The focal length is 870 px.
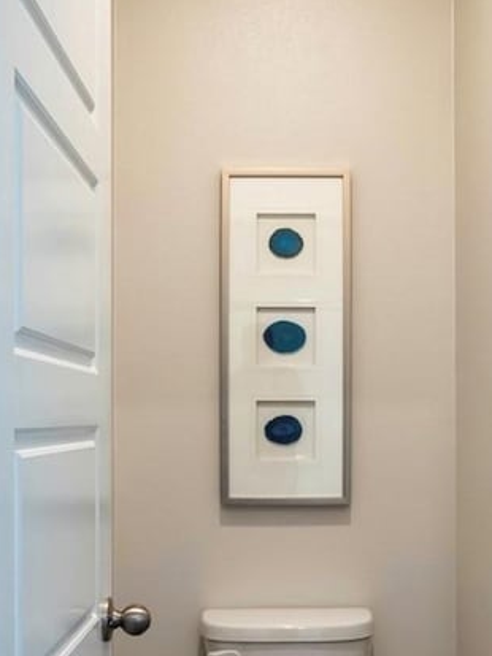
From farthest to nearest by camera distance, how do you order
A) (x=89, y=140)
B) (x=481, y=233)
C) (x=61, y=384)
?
(x=481, y=233) > (x=89, y=140) > (x=61, y=384)

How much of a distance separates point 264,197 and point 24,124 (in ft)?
4.50

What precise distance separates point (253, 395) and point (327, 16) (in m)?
1.01

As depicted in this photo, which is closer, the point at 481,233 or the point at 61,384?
the point at 61,384

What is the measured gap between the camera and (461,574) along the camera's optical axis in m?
2.17

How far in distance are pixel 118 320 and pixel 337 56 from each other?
897 mm

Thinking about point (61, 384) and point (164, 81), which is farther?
point (164, 81)

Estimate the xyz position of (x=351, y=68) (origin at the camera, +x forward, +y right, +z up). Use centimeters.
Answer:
(234, 28, 67)

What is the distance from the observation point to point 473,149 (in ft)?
6.92

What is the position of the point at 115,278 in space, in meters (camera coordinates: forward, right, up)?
(2.30, -0.34, 0.13)

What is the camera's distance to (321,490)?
87.5 inches

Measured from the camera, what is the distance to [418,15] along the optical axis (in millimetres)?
2348

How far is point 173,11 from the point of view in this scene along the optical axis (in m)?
2.35

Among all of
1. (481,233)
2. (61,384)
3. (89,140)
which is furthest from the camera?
(481,233)

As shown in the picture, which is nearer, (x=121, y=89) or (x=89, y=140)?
(x=89, y=140)

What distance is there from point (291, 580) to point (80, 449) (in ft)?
3.88

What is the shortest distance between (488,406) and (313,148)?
838mm

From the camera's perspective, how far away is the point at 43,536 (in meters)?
0.97

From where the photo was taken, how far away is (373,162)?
232 cm

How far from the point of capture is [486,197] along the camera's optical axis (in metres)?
1.98

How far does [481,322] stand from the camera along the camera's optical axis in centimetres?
200

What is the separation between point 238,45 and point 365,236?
0.60 m

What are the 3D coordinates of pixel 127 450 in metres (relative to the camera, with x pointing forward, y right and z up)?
(2.25, -0.31, -0.32)
